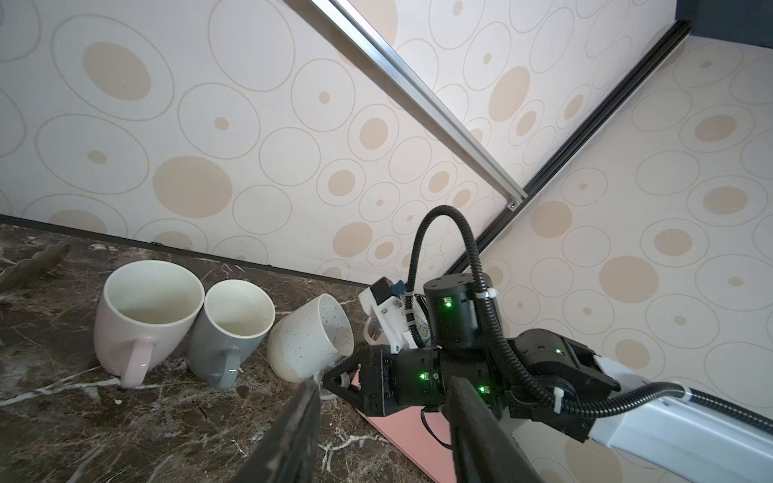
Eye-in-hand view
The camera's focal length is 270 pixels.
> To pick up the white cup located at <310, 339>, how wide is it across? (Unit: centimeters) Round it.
~8 centimeters
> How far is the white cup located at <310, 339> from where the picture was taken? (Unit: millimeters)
~340 millimeters
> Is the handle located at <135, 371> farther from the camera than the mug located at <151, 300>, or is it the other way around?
the mug
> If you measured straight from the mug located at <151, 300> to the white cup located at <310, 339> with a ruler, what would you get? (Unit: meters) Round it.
~0.18 meters
